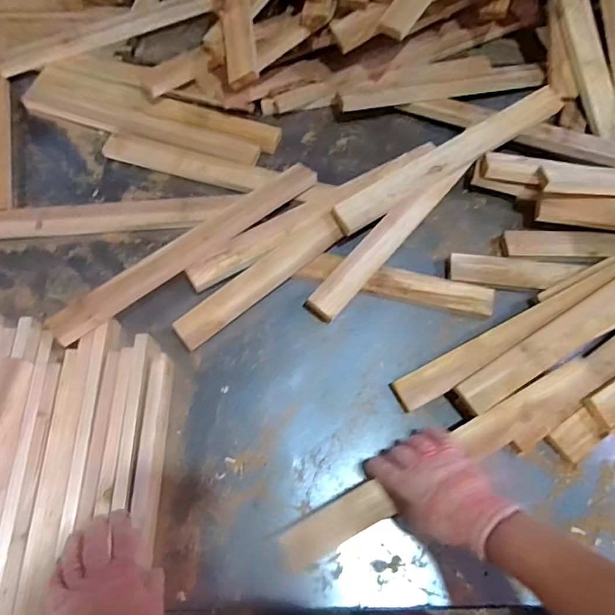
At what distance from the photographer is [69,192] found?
0.80m

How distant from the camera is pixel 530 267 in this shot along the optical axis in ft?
2.45

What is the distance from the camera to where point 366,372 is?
26.37 inches

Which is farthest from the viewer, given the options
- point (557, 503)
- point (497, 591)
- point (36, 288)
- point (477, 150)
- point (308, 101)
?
point (308, 101)

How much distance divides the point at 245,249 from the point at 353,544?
0.47m

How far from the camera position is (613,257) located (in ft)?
2.34

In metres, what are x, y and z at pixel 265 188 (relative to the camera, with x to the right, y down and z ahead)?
(-0.076, -0.207, 0.782)

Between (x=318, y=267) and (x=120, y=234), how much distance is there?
0.35 m

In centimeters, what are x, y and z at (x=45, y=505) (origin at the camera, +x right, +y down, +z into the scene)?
(-33.7, 25.5, 52.2)

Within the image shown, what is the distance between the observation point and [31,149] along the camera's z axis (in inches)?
33.33

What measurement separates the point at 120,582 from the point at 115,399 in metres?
0.23

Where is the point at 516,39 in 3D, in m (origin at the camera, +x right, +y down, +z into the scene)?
(0.477, -0.609, 1.065)

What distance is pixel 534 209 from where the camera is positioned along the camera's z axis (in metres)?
0.79

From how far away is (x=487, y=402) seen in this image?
605mm

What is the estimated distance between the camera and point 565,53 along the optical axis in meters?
0.93

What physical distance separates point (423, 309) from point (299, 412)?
0.26 metres

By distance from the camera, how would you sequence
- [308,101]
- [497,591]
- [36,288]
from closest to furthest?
[497,591] → [36,288] → [308,101]

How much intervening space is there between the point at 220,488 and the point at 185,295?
30.8cm

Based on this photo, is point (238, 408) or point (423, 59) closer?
point (238, 408)

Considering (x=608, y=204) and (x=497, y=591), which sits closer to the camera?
(x=497, y=591)

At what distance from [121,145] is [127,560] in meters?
0.72

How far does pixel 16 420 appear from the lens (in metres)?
0.57

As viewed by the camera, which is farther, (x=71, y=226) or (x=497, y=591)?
(x=71, y=226)
